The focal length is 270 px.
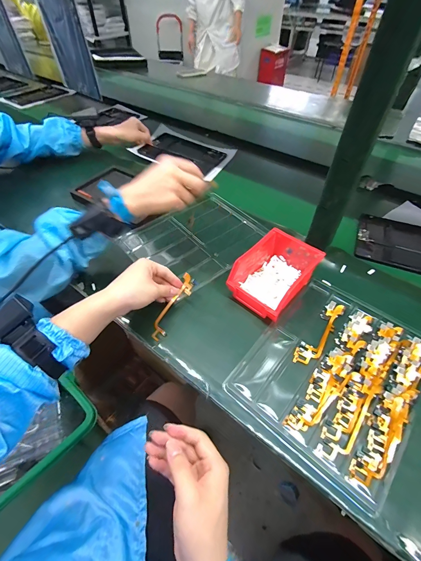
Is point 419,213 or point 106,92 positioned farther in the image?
point 106,92

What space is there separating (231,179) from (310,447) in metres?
0.727

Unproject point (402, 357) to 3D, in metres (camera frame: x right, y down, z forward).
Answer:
(0.291, 0.116, 0.411)

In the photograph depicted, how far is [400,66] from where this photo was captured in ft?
1.095

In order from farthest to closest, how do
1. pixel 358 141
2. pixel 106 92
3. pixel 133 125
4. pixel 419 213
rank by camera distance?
pixel 106 92 > pixel 133 125 > pixel 419 213 > pixel 358 141

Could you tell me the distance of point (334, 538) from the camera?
489 mm

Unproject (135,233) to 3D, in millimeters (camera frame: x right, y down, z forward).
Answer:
(-166, -105, 600)

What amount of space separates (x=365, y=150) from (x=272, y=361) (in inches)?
13.48

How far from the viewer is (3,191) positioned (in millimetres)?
851

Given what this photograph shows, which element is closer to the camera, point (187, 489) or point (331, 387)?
point (187, 489)

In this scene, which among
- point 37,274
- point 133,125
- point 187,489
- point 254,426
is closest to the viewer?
point 187,489

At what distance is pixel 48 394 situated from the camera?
33.9cm

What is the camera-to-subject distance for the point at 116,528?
40.5 cm

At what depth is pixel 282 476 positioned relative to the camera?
90.7 centimetres

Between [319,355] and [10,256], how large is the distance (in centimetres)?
51.8

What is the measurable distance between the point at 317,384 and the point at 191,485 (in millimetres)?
216

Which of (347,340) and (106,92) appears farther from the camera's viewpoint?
(106,92)

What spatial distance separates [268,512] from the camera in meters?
0.872

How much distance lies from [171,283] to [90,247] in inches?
5.89

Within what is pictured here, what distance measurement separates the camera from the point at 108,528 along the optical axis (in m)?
0.402

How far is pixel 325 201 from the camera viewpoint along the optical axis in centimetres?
47.0

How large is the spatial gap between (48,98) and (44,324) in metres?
1.431

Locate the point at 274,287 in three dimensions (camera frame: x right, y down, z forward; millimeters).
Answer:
(117, 13, 495)
